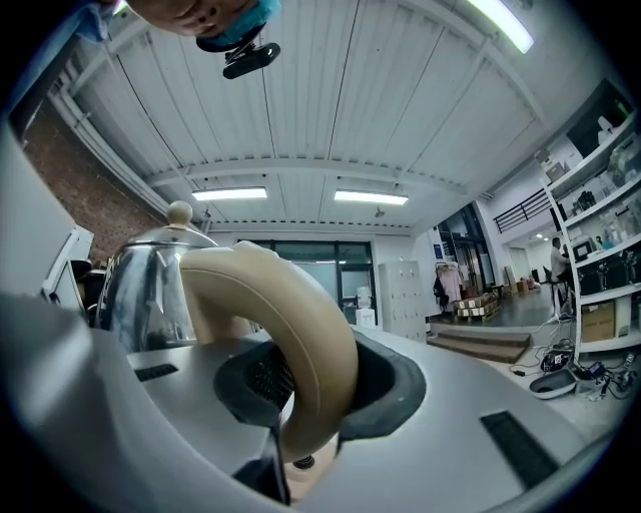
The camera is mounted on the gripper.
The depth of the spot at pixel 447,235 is 4.4 meters.
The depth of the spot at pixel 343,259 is 3.9 meters.
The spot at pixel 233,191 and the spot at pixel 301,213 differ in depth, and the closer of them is the spot at pixel 233,191.
